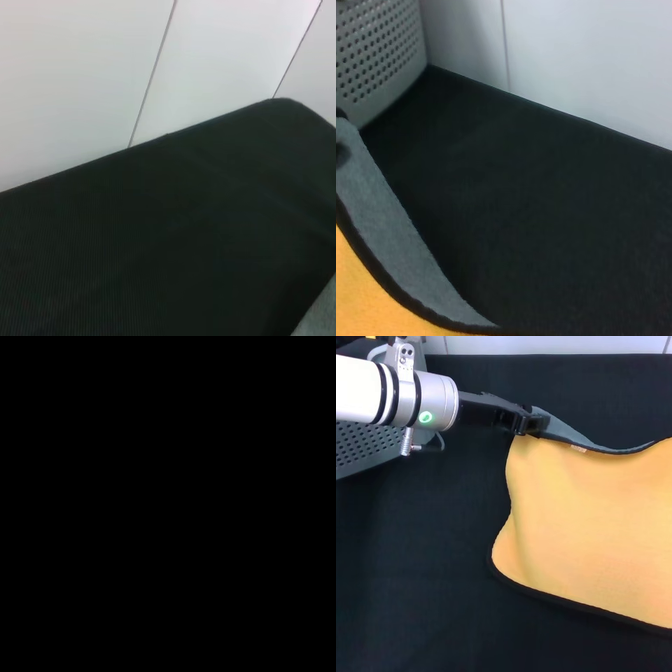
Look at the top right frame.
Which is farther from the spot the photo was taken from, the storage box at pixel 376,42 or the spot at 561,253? storage box at pixel 376,42
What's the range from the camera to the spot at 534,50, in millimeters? 569
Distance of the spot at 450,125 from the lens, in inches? 19.7
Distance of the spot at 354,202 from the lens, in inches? 12.5
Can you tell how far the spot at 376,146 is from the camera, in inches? 18.7
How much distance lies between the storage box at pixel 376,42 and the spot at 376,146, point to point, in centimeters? 10.5
